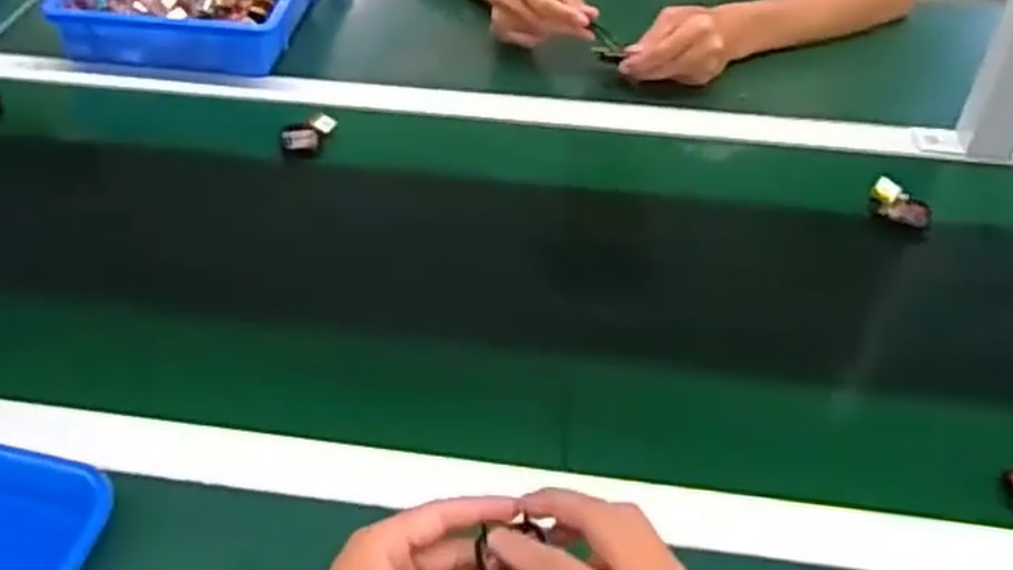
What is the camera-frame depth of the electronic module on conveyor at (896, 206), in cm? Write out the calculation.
Edge pixels: (869, 190), (930, 221)
Real span parallel to the image plane: about 5.9 cm
Apparent span = sqrt((930 - 869)^2 + (221 - 190)^2) = 68 px
Focal length: about 960 px
Distance from the camera = focal length * real span / apparent span = 960 * 5.9 / 68 = 83.3 cm
